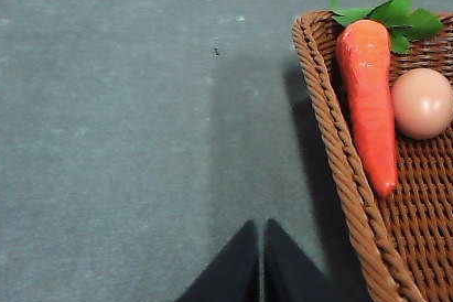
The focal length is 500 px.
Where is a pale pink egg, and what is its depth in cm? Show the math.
Position in the image: (423, 95)
Edge pixels: (423, 68), (423, 138)
Apparent size = 138 - 68 = 70 px
Real size ≈ 5.0 cm
Depth = focal length * real size / apparent size = 500 * 5.0 / 70 = 35.7 cm
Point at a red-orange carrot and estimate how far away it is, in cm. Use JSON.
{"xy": [365, 41], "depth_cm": 35.0}
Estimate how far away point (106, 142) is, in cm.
34.7
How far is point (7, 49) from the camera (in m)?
0.457
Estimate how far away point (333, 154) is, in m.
0.244
